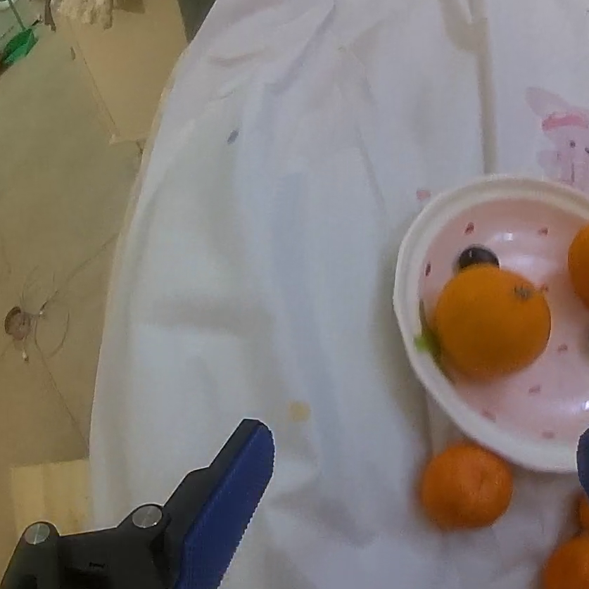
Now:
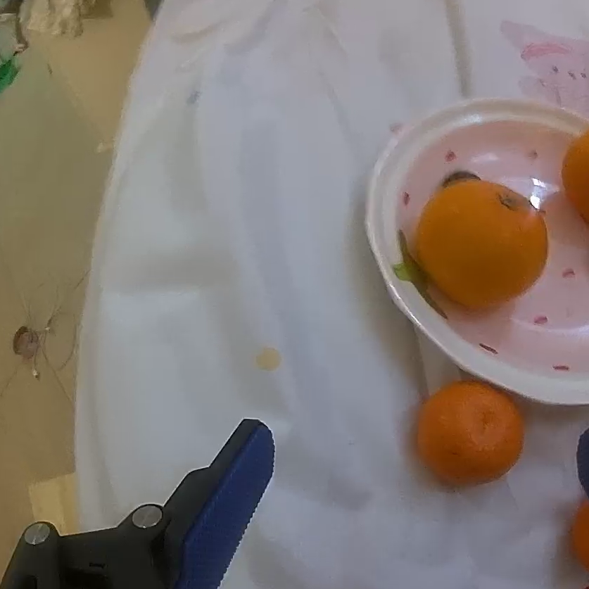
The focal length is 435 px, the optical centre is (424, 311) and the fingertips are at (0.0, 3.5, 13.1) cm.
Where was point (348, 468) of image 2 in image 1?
[359, 510]
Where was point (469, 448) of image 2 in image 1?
[465, 501]
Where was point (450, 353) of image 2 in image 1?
[455, 418]
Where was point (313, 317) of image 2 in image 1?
[338, 375]
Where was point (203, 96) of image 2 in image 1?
[242, 136]
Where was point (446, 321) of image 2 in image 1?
[454, 389]
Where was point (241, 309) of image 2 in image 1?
[272, 362]
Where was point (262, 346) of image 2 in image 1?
[292, 399]
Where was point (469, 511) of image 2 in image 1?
[460, 552]
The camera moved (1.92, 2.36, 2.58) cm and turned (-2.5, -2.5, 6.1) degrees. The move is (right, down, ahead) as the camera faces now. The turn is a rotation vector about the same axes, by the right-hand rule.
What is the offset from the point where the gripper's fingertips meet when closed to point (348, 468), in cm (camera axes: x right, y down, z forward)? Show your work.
In image 1: (359, 510)
Lens distortion: large, but it mostly cancels out here
Without the rotation = (359, 510) rotated by (2.5, 2.5, -6.1) degrees = (399, 491)
Shift in x = 399 − 348 = 51 px
Pixels from centre = 399 − 424 = -25 px
Depth = (focal length × move right − pixels from centre × move ahead) ÷ shift = (435 × 1.92 − (-25) × 2.58) ÷ 51 = (835.2 − (-64.5)) ÷ 51 = 899.7 ÷ 51 = 17.6 cm
Right of the camera ≈ -3.2 cm
Down from the camera ≈ 6.7 cm
From the fingertips = (right, down, depth) − fingertips = (-3.2, 6.7, 17.6) − (0.0, 3.5, 13.1) = (-3.2, 3.2, 4.5) cm
Would closing now pinch that exact spot? no
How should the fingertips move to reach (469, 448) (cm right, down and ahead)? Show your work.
In image 1: (465, 501)
Lens distortion: too large to triangulate
Depth ≈ 16.4 cm
Right of the camera ≈ 1.8 cm
Down from the camera ≈ 5.4 cm
From the fingertips = (right, down, depth) − fingertips = (1.8, 5.4, 16.4) − (0.0, 3.5, 13.1) = (1.8, 1.9, 3.3) cm
Would closing now pinch that exact spot? no
